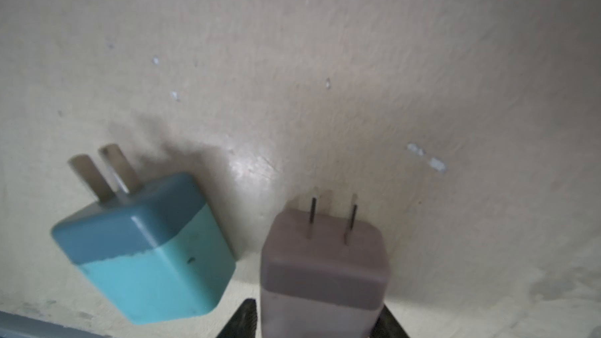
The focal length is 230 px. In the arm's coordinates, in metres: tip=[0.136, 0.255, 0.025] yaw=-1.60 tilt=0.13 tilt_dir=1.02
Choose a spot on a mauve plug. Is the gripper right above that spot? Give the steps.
Mauve plug: at (326, 277)
Where the gripper would land: (310, 315)
Gap right in the image ≈ 0.007 m
Gap up in the image ≈ 0.034 m
Image right, in the arm's axes = (cos(yaw), sin(yaw)) = (cos(-1.60), sin(-1.60)) = (-0.029, -1.000)
Image up, in the arm's axes = (-sin(yaw), cos(yaw)) = (1.000, -0.029)
Move = gap right × image right + gap up × image up = 0.007 × (-0.029, -1.000) + 0.034 × (1.000, -0.029) = (0.034, -0.008) m
Target = tip + move = (0.136, 0.255) + (0.034, -0.008) = (0.170, 0.247) m
Distance to move = √(0.034² + (-0.008)²) = 0.035 m
Lined up (within 0.02 m)? 0.035 ≥ 0.02, so no
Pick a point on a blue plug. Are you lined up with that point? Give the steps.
Blue plug: at (150, 253)
Where the gripper would land: (310, 315)
Gap right in the image ≈ -0.048 m
Gap up in the image ≈ 0.039 m
Image right, in the arm's axes = (cos(yaw), sin(yaw)) = (cos(-1.60), sin(-1.60)) = (-0.029, -1.000)
Image up, in the arm's axes = (-sin(yaw), cos(yaw)) = (1.000, -0.029)
Move = gap right × image right + gap up × image up = -0.048 × (-0.029, -1.000) + 0.039 × (1.000, -0.029) = (0.040, 0.047) m
Target = tip + move = (0.136, 0.255) + (0.040, 0.047) = (0.176, 0.302) m
Distance to move = √(0.040² + 0.047²) = 0.062 m
Lined up (within 0.02 m)? 0.062 ≥ 0.02, so no
